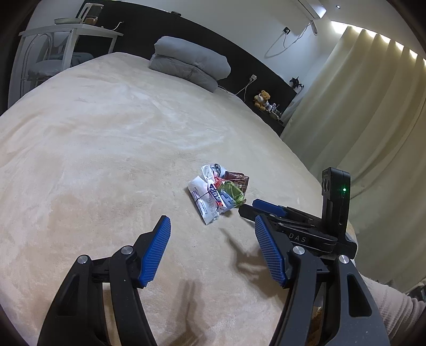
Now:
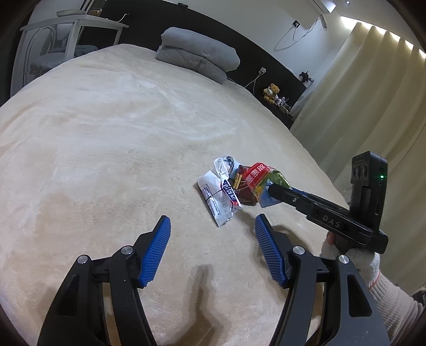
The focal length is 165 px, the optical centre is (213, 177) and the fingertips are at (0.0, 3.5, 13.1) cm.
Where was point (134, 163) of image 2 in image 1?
[131, 169]
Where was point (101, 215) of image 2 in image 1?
[105, 213]
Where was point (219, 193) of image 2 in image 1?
[206, 195]
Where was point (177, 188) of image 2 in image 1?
[169, 191]
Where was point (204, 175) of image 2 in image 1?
[193, 180]
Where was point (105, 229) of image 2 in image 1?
[108, 225]
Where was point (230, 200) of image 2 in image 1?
[215, 201]
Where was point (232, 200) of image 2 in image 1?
[217, 201]
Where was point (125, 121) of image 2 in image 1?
[121, 132]
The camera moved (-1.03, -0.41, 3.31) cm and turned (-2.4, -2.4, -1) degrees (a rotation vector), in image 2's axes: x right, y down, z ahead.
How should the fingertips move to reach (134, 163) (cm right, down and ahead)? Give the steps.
Same point in image 1: (131, 169)
Lens distortion: small
Without the rotation = (131, 169) rotated by (2.4, 2.4, 1) degrees = (139, 161)
Disparity in x = 139 - 134 = 5 px, too small to triangulate
Depth: about 20.4 cm
Right of the camera: about -10.8 cm
Down from the camera: about -2.0 cm
Offset = (right, down, depth) - fingertips = (-10.8, -2.0, 20.4) - (0.0, 3.5, 13.1) = (-10.8, -5.5, 7.3) cm
Between the fingers? no
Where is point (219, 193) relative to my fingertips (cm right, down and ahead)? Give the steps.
Same point in image 1: (206, 195)
Lens distortion: small
Without the rotation = (206, 195) rotated by (2.4, 2.4, 1) degrees = (213, 188)
Disparity in x = 213 - 219 = -6 px, too small to triangulate
Depth: about 21.9 cm
Right of the camera: about 0.7 cm
Down from the camera: about 2.0 cm
Offset = (right, down, depth) - fingertips = (0.7, 2.0, 21.9) - (0.0, 3.5, 13.1) = (0.7, -1.5, 8.8) cm
Between the fingers? no
